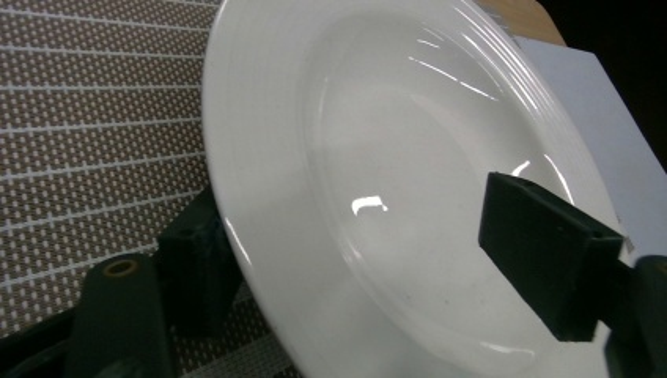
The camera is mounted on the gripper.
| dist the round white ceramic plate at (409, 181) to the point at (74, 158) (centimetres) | 12.1 |
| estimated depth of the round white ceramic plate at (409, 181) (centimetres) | 15.3 |
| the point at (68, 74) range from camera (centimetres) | 10.0 |
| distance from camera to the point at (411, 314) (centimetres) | 12.3 |
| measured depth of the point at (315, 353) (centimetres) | 7.2 |
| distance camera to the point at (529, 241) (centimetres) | 8.1 |
